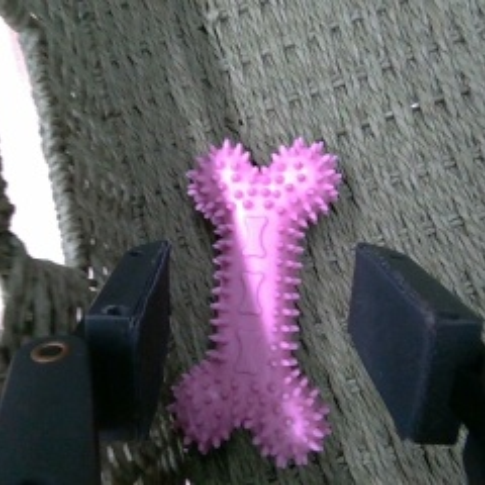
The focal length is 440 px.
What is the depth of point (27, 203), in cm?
21.8
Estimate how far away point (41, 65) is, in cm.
14.0
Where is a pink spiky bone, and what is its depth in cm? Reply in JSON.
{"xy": [245, 389], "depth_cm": 15.3}
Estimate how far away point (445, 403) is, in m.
0.073
